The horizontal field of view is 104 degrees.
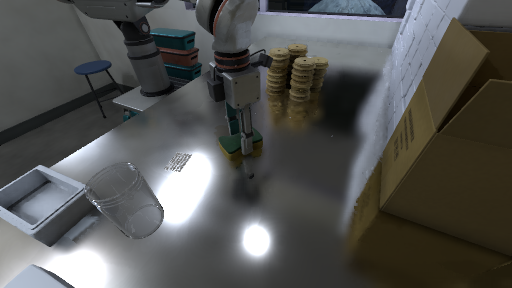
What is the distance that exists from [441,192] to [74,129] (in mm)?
2545

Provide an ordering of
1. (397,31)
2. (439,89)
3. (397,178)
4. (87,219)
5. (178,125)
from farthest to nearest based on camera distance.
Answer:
(397,31) > (178,125) > (87,219) > (397,178) > (439,89)

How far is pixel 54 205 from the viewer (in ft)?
1.281

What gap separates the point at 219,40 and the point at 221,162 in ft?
0.849

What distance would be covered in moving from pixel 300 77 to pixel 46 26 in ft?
8.144

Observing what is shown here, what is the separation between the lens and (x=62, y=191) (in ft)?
1.360

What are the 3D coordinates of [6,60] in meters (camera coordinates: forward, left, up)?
(1.656, 2.044, 0.684)

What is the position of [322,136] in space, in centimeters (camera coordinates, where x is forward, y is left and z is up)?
(53.1, -17.5, 2.0)

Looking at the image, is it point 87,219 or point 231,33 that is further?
point 87,219

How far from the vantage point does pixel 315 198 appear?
393mm

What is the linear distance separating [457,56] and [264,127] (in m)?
0.396

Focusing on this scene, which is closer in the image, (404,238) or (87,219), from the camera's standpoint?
(404,238)

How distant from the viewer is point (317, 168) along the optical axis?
45.0 cm

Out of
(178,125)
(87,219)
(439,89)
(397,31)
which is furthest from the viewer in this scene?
(397,31)

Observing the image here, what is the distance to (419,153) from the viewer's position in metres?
0.273

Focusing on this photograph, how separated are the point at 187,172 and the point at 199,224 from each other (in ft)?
0.435

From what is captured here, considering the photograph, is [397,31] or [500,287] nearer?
[500,287]

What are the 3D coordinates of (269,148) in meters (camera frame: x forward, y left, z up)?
(0.503, -0.034, -0.011)

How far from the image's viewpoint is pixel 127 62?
207.5cm

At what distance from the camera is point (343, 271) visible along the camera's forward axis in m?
0.299

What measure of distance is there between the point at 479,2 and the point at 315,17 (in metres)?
0.939

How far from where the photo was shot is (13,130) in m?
1.793

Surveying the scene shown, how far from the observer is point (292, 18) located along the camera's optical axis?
3.771ft
